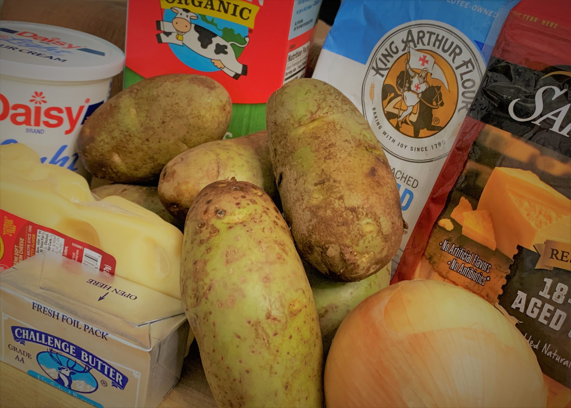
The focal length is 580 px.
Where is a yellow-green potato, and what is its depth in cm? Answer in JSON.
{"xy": [249, 302], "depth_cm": 28.1}
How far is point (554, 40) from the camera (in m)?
0.340
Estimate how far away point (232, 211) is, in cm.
29.9
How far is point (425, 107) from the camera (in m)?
0.391
